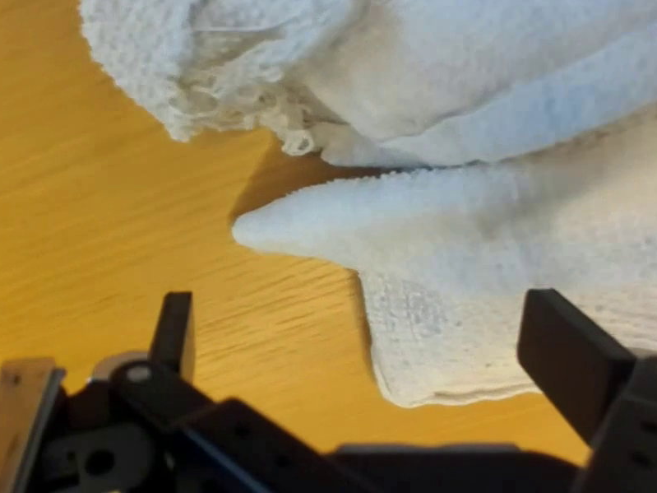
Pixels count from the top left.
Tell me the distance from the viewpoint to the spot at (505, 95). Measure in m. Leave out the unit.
0.197
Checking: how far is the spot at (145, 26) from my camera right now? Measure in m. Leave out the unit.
0.175
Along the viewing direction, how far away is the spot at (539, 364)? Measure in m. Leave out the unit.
0.159
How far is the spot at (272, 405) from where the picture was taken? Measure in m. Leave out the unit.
0.291
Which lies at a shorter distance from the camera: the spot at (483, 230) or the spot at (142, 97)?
spot at (142, 97)
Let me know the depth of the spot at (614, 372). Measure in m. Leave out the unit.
0.132
